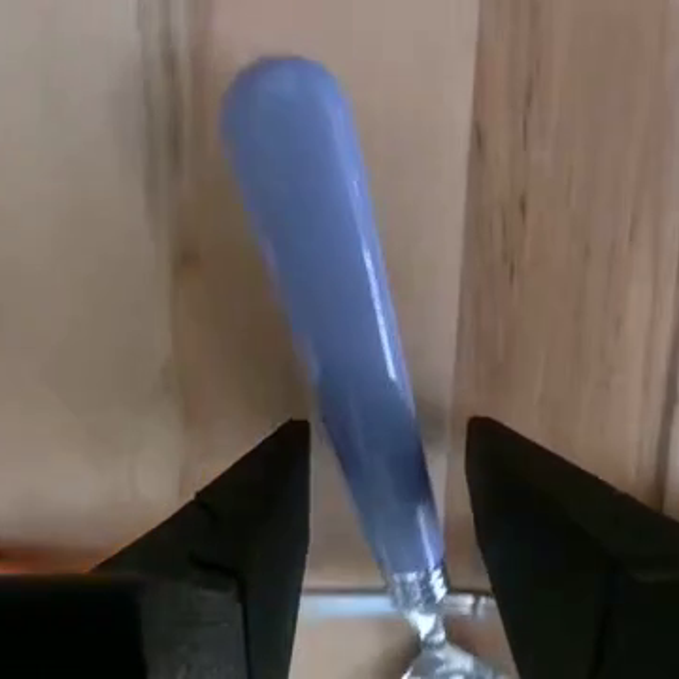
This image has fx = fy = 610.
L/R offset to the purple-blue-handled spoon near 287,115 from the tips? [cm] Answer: 1.7 left
